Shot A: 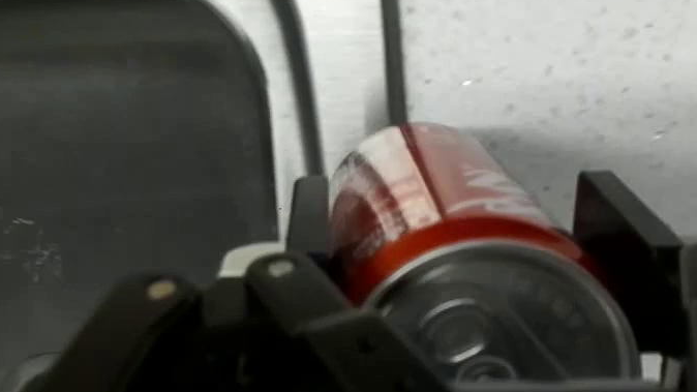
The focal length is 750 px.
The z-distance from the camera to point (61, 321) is four hundred sixty-six millimetres.
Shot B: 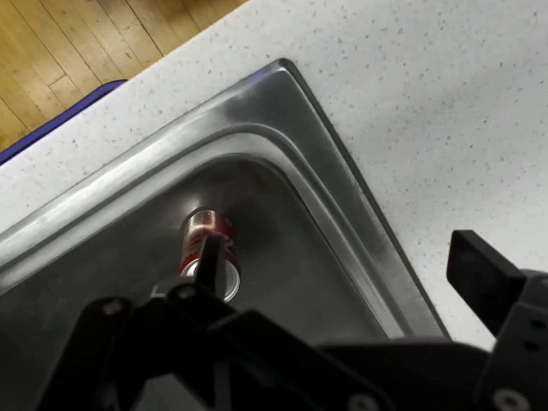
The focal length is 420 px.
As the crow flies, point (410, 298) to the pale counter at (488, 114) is one hundred seventy millimetres.
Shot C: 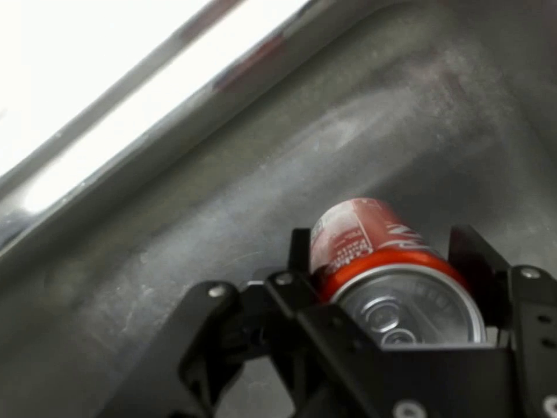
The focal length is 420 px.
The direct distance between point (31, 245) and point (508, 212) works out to two hundred ninety-four millimetres.
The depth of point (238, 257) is three hundred twenty-five millimetres.
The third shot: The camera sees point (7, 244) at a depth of two hundred millimetres.
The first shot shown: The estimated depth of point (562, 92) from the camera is two hundred fifty-eight millimetres.
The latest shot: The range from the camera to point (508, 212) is two hundred eighty-nine millimetres.
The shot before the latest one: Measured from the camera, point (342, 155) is three hundred twenty-four millimetres away.
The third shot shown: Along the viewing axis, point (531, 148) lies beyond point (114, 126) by ninety-two millimetres.
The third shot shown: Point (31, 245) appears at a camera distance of two hundred twenty-one millimetres.
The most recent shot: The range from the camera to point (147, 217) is three hundred nineteen millimetres.
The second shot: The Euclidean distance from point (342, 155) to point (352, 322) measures two hundred ninety millimetres.
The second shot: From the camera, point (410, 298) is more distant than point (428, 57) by seventy-two millimetres.
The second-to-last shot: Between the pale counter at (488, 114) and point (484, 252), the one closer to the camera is point (484, 252).
